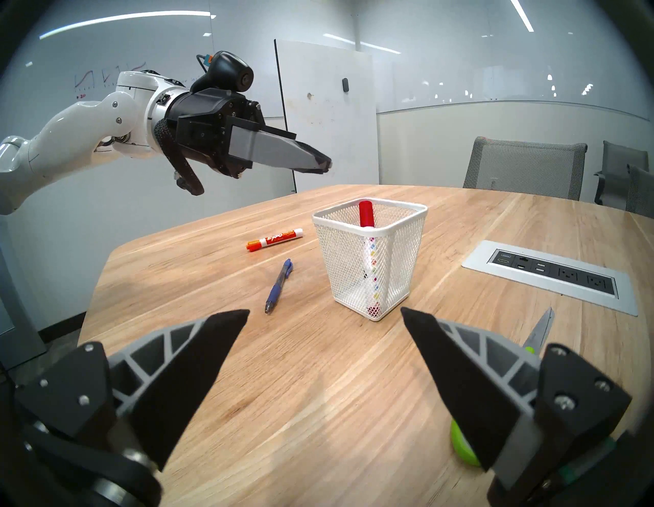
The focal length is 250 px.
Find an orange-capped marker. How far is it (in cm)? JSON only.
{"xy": [296, 233], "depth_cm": 52.1}
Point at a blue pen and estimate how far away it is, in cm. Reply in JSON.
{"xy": [287, 268], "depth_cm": 38.5}
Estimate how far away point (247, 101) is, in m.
0.23
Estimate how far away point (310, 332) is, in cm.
25.9
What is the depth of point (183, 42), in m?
1.51
